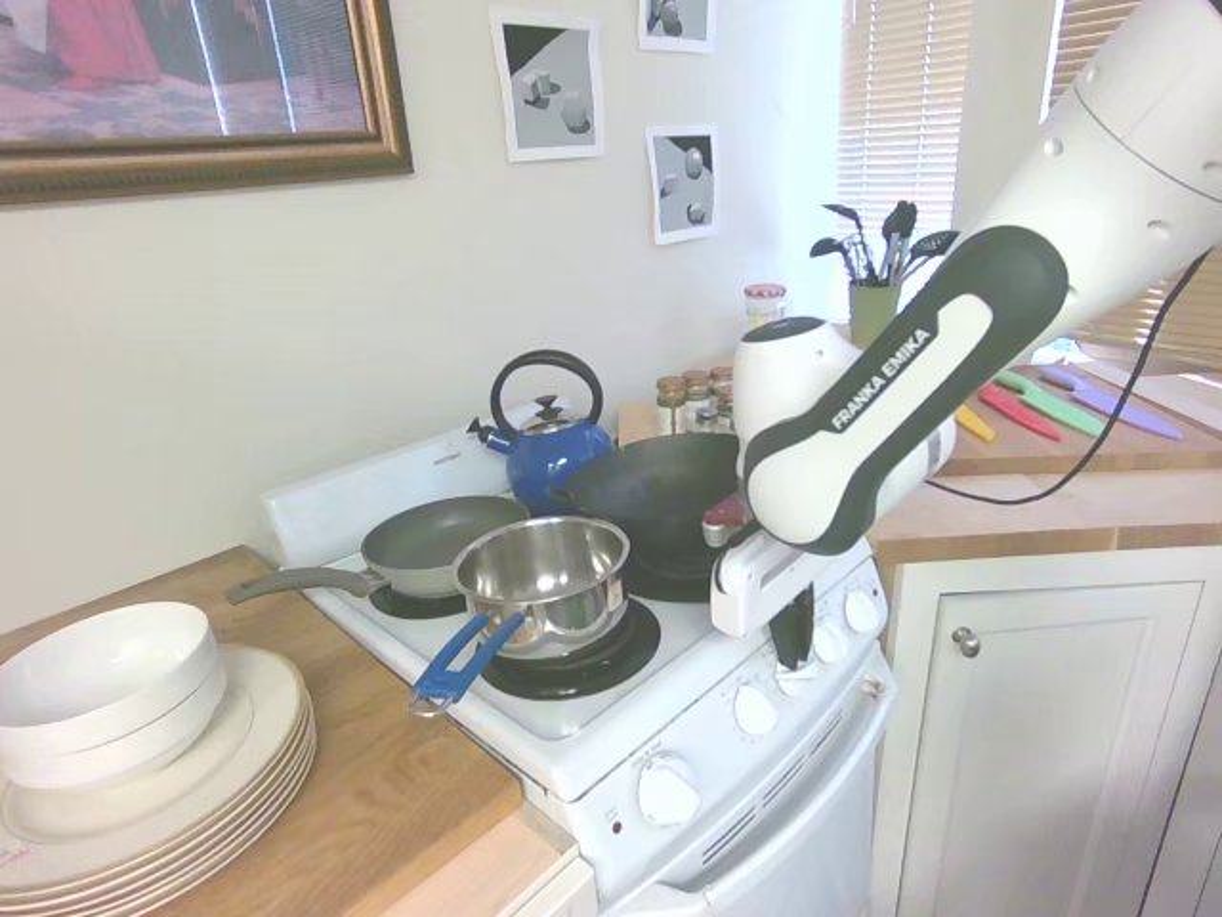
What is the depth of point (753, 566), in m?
0.63
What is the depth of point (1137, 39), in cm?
34.4
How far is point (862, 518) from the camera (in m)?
0.49
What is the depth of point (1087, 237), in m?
0.37
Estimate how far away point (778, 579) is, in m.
0.66
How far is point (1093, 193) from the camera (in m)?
0.37
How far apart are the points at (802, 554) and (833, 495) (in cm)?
21.4
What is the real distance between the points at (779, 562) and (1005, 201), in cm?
35.6
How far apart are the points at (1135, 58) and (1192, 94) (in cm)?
3.2
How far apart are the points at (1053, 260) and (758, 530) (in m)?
0.33
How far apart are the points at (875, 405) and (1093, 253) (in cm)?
13.1
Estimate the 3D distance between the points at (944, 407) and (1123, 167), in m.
0.14
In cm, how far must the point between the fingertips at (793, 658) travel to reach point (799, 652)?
2.0
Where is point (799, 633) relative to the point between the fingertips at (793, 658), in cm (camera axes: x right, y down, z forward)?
-0.1, -3.1, -2.7
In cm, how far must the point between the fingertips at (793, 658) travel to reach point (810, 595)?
7.5
